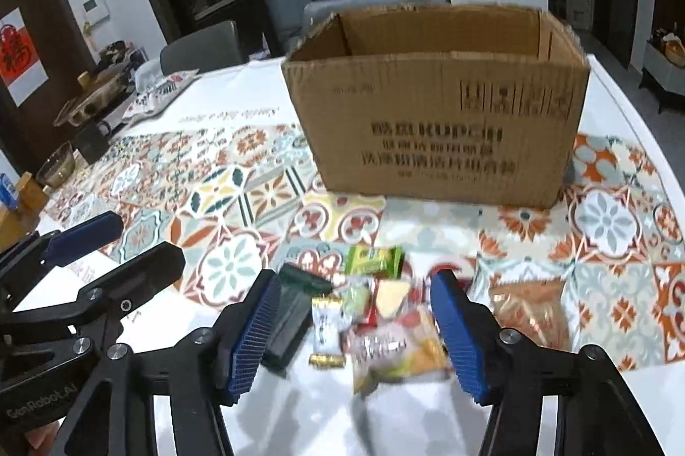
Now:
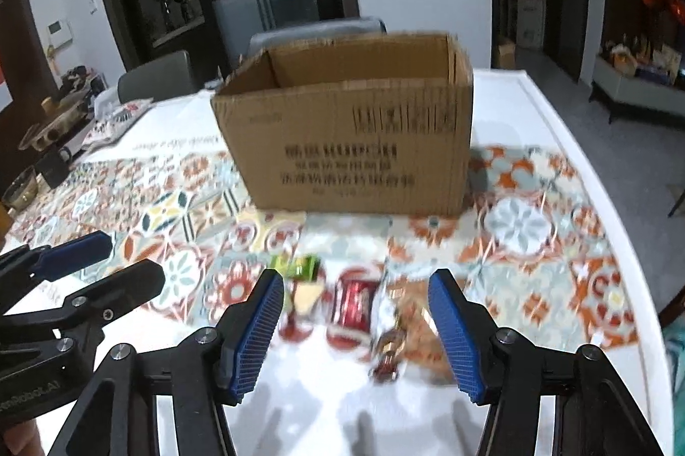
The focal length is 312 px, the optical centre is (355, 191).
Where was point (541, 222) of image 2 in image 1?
[627, 221]
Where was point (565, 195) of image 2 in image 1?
[646, 193]
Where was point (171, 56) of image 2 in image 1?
[216, 27]
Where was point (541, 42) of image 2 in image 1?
[591, 23]
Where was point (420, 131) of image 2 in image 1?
[532, 114]
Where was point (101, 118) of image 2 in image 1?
[143, 91]
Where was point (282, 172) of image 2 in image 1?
[364, 150]
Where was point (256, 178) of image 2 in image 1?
[332, 156]
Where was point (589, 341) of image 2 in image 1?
[666, 350]
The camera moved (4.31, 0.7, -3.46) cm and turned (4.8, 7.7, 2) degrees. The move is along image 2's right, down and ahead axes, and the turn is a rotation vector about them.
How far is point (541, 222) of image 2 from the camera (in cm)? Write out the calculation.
Match in image 1: (627, 221)
Lens distortion: too large to triangulate
Depth by eye ≈ 28.4 cm
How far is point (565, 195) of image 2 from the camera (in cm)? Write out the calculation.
Match in image 1: (646, 193)
Lens distortion: too large to triangulate
Depth by eye ≈ 30.4 cm
